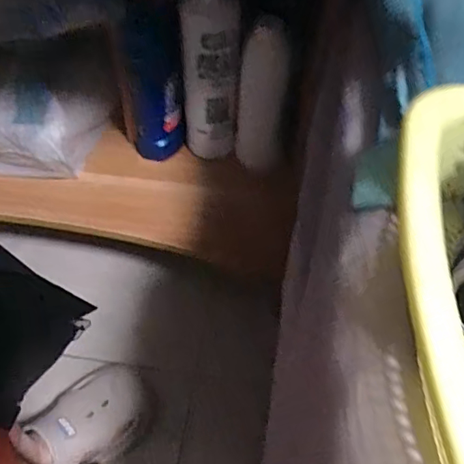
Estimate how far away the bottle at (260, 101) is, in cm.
64.7
